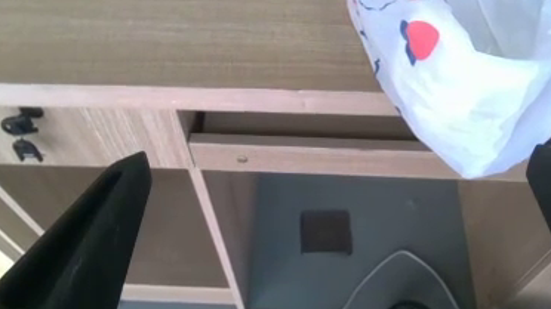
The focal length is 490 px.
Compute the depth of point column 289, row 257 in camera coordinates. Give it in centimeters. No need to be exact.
107 centimeters

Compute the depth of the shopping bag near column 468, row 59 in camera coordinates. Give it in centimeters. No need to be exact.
31 centimeters

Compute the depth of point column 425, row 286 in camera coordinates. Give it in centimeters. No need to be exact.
102 centimeters

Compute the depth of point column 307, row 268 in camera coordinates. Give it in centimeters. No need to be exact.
105 centimeters

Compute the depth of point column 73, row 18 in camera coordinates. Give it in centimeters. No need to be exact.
49 centimeters

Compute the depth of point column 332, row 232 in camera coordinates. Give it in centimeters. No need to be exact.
110 centimeters

